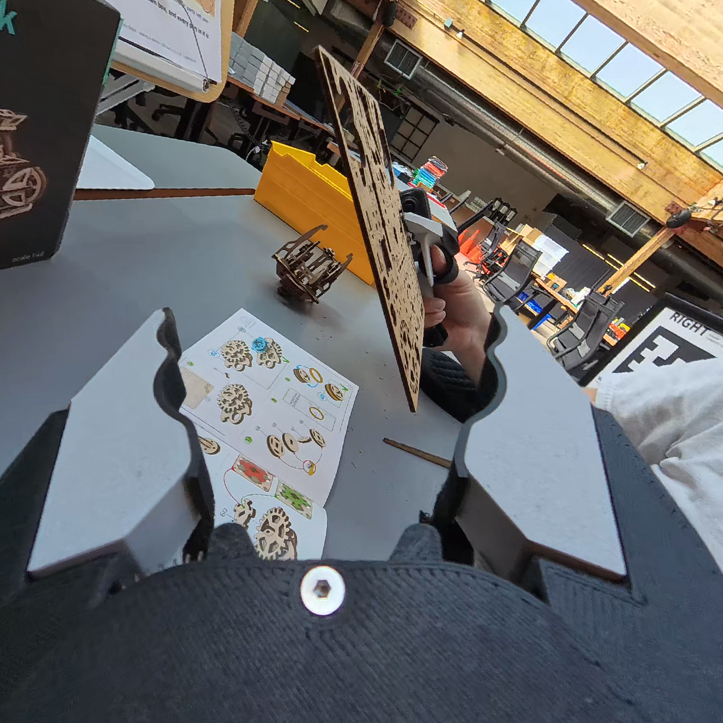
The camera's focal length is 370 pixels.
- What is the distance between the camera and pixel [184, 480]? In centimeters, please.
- 6.8 centimeters
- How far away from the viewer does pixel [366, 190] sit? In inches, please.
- 7.4 inches
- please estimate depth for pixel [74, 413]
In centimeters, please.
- 8.0 centimeters
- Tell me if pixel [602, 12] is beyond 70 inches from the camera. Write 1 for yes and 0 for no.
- 1
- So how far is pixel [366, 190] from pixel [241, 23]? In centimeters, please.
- 512.2 centimeters
